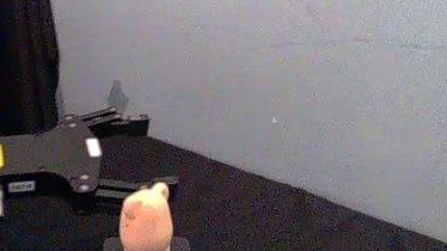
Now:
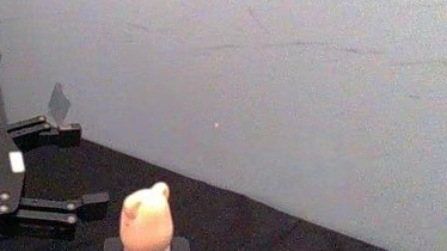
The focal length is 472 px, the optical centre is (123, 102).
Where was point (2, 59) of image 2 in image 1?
[62, 57]
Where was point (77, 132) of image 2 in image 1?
[145, 122]
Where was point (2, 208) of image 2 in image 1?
[83, 187]
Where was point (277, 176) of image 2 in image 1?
[335, 170]
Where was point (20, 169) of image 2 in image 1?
[97, 153]
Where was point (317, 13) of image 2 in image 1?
[377, 10]
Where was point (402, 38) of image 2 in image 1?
out of view
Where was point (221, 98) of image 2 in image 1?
[279, 94]
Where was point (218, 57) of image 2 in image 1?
[276, 54]
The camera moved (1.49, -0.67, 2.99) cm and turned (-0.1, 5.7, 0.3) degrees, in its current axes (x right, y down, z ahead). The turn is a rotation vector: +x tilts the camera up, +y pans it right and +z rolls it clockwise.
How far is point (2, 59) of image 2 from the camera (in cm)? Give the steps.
In image 1: (62, 57)
Lens distortion: small
With the camera's turn undone = (62, 57) rotated by (0.1, -5.7, -0.3) degrees = (13, 56)
Shift in x = 13 - 2 = 11 px
Pixels from centre = 13 - 123 = -110 px
Depth = (focal length · move right - pixels from centre · move ahead) / shift = (472 · 1.49 - (-110) · 2.99) / 11 = (703.28 - (-328.9)) / 11 = 1032.18 / 11 = 93.8 cm
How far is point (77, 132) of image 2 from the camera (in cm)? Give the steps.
In image 1: (145, 122)
Lens distortion: small
With the camera's turn undone = (145, 122) rotated by (0.1, -5.7, -0.3) degrees = (98, 121)
Shift in x = 98 - 77 = 21 px
Pixels from centre = 98 - 123 = -25 px
Depth = (focal length · move right - pixels from centre · move ahead) / shift = (472 · 1.49 - (-25) · 2.99) / 21 = (703.28 - (-74.75)) / 21 = 778.03 / 21 = 37.0 cm
